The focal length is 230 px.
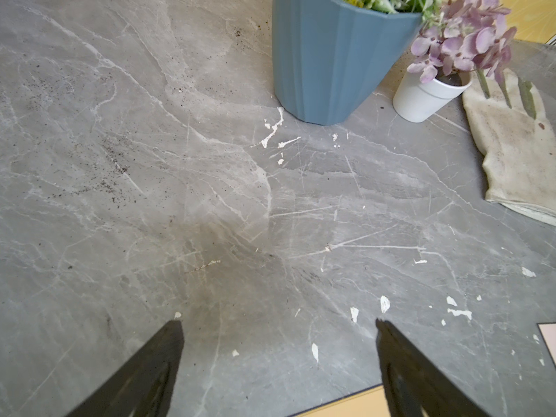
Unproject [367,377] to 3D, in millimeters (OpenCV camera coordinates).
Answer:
(67, 119, 179)

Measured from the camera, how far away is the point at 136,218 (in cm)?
19.4

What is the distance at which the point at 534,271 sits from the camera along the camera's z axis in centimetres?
24.2

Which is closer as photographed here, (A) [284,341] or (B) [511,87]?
(A) [284,341]

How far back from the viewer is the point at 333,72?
19.4 cm

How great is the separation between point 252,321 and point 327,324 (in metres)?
0.06

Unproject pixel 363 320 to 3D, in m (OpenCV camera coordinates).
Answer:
(0.070, 0.086, 0.194)

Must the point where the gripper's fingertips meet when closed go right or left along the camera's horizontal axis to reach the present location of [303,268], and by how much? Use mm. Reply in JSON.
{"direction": "right", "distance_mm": 23}

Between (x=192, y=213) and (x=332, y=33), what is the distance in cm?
17.3

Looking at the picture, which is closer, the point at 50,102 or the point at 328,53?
the point at 328,53

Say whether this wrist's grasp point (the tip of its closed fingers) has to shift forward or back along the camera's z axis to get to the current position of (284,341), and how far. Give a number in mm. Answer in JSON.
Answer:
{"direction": "forward", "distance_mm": 82}

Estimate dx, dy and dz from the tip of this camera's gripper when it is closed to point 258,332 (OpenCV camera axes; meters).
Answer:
(-0.014, 0.040, 0.081)

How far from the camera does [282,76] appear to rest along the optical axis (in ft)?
0.76

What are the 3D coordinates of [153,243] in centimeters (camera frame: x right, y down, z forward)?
(-10.2, 2.6, 18.9)

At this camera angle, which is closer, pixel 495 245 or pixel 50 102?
pixel 50 102

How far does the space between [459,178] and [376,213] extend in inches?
4.98

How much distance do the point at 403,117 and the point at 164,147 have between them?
28.7 centimetres

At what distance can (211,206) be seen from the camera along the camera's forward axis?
210 mm

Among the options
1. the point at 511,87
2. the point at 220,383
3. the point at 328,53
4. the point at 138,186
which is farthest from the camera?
the point at 511,87

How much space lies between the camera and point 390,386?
0.09 meters

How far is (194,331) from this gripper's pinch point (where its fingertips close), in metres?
0.10

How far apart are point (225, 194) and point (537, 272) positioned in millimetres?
323

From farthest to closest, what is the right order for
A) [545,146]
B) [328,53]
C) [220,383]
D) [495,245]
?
1. [545,146]
2. [495,245]
3. [328,53]
4. [220,383]

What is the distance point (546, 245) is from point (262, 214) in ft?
1.02

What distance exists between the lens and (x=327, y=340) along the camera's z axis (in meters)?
0.18

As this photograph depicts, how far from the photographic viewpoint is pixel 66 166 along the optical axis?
7.88 inches

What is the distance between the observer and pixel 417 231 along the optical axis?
0.24 metres
